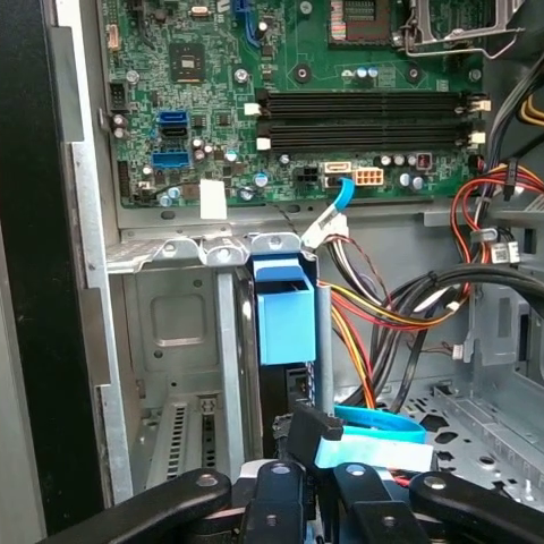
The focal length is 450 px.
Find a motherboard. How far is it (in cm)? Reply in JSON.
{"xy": [274, 99], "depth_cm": 28.1}
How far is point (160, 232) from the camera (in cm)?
29.9
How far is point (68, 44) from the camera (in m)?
0.129
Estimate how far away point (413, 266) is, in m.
0.333
